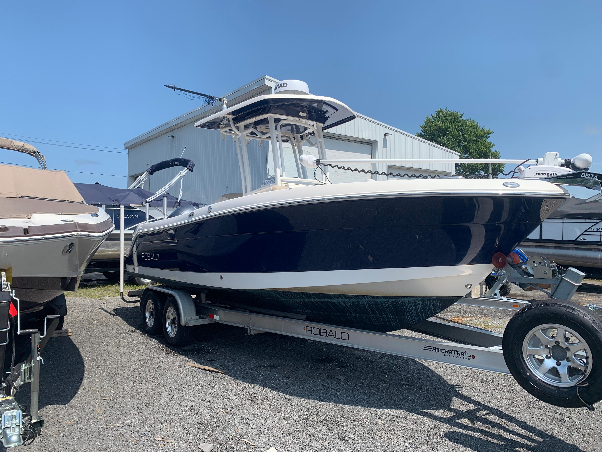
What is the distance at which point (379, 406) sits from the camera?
3186 millimetres

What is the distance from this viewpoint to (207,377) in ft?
12.4

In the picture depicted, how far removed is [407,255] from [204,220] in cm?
214

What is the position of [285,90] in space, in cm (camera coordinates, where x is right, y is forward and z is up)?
(-17, 438, 143)

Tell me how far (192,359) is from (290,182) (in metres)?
2.14

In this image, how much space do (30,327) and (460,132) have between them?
149 ft

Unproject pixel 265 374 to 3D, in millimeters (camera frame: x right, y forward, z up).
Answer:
(-333, 3885, -1403)

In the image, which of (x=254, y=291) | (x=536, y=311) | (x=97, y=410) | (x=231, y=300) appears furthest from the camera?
(x=231, y=300)

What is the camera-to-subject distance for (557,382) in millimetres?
2479

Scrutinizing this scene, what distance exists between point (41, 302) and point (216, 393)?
1.63m

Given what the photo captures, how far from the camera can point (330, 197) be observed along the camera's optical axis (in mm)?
3238

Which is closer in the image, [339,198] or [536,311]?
[536,311]

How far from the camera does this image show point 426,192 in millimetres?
2928

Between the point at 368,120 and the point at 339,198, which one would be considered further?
the point at 368,120

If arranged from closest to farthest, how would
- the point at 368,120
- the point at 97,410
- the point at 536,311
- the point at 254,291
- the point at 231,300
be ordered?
the point at 536,311, the point at 97,410, the point at 254,291, the point at 231,300, the point at 368,120

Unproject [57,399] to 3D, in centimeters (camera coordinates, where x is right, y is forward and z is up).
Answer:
(-192, 324, -136)

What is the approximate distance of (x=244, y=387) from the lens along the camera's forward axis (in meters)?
3.57

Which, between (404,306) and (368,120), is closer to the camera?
(404,306)

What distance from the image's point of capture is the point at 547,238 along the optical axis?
10.2m

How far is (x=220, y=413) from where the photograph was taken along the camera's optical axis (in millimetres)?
3057

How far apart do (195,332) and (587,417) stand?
14.1ft

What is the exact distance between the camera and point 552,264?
3131 millimetres

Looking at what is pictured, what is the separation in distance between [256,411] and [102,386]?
4.67 ft
